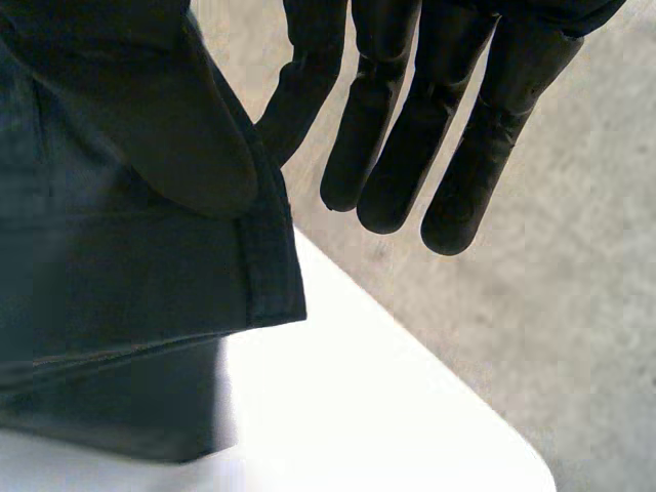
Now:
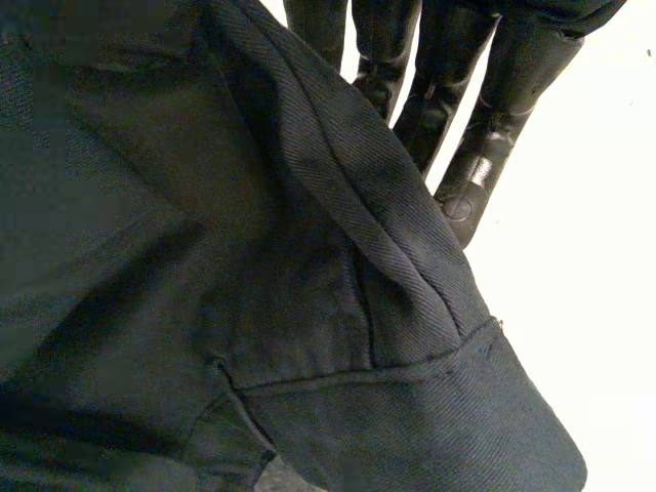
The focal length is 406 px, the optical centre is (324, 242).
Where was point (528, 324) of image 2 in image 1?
[422, 266]
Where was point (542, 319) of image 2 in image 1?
[432, 259]
